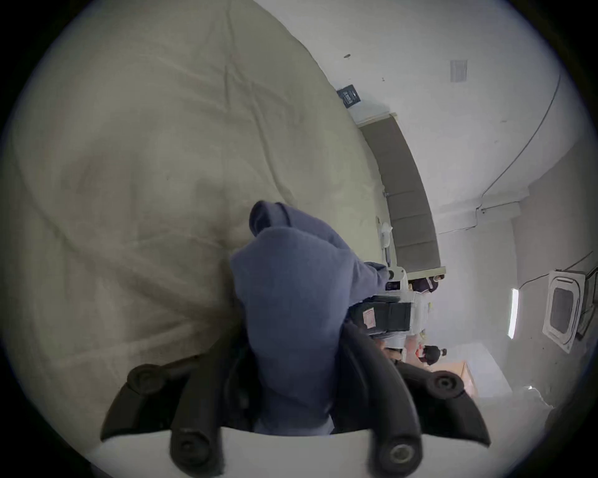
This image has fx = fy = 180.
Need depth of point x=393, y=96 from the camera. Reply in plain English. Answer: That's 88.3 centimetres.
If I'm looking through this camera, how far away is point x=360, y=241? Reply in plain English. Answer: 39.3 centimetres from the camera.
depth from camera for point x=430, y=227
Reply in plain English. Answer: Its depth is about 86.1 centimetres.
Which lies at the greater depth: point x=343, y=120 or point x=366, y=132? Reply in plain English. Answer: That's point x=366, y=132.
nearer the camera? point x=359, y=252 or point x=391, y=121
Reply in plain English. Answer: The nearer one is point x=359, y=252.
